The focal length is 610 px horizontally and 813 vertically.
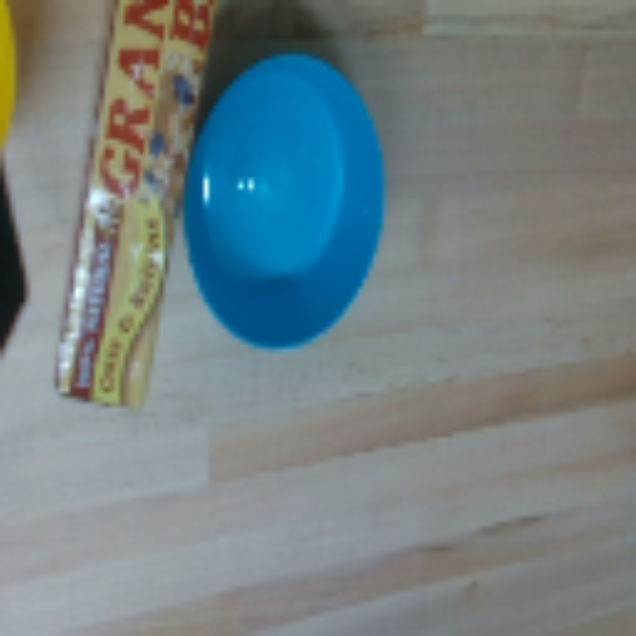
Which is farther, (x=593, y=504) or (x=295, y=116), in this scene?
(x=593, y=504)

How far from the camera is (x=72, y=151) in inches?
13.63

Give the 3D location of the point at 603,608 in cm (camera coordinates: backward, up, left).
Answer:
(-60.4, -21.4, -27.8)

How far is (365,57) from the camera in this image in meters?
0.379

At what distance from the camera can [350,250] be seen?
39.3 centimetres

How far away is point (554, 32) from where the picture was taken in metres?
0.411

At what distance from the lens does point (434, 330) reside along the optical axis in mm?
453

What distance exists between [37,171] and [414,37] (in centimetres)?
23.1

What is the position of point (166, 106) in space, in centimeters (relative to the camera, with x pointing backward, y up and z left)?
(-23.9, 6.1, 5.9)

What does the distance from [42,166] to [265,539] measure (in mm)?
250

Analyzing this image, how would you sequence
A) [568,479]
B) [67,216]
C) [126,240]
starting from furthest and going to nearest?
[568,479], [67,216], [126,240]

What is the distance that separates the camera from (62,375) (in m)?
0.260

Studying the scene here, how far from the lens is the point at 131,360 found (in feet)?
0.873

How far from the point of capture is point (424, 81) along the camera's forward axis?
39.5cm

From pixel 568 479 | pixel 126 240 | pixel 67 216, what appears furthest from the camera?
pixel 568 479

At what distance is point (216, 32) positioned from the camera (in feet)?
1.148

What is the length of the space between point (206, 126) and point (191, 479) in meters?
0.186

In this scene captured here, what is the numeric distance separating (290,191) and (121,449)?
0.170 meters

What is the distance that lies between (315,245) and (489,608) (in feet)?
1.045

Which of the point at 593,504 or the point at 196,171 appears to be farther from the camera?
the point at 593,504

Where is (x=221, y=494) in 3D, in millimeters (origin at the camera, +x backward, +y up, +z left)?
(-441, -95, 70)

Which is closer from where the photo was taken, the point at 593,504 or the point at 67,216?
the point at 67,216

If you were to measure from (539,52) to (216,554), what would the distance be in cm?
34.7
